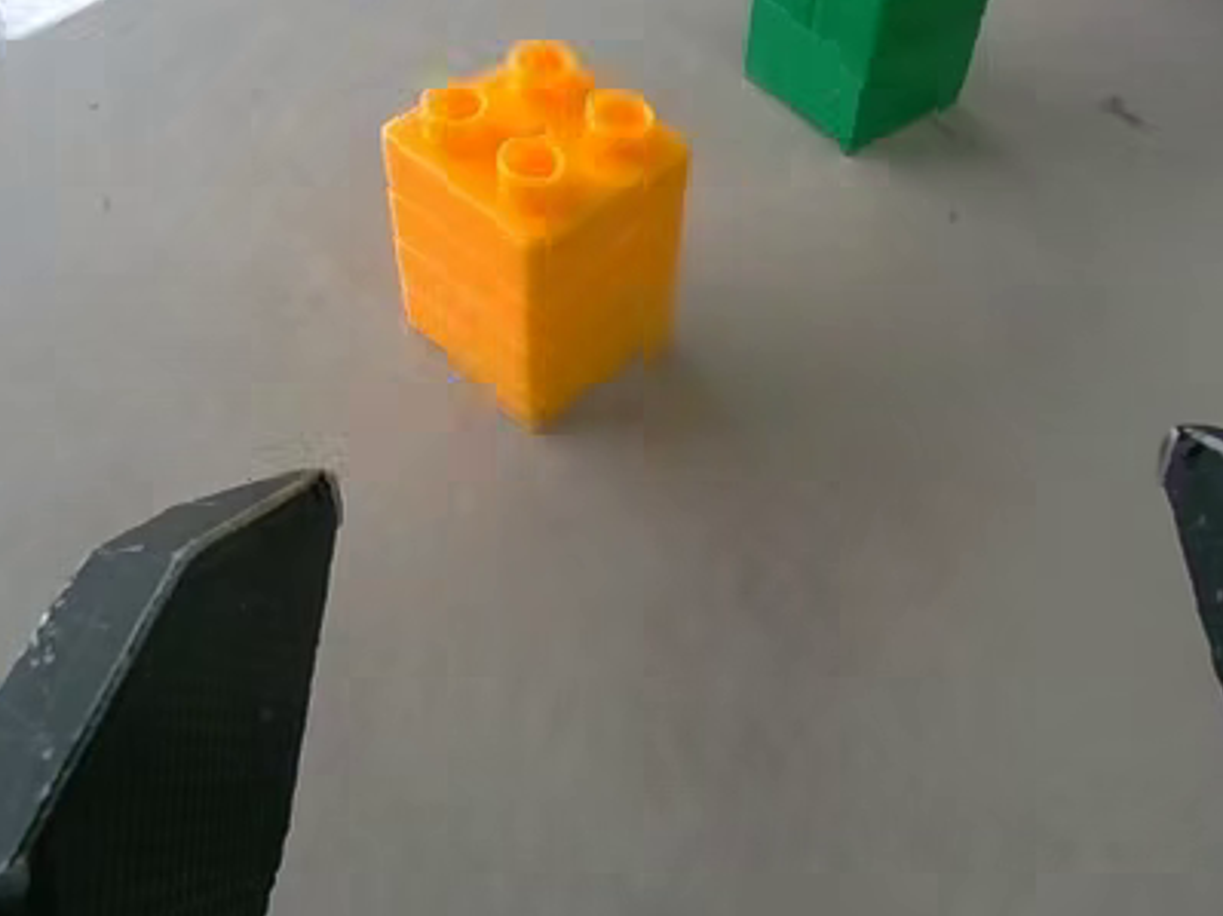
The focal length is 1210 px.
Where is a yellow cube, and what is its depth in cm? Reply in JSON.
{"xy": [531, 222], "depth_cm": 15.4}
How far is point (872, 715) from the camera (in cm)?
15.4
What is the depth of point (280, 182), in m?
0.214
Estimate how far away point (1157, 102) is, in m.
0.240
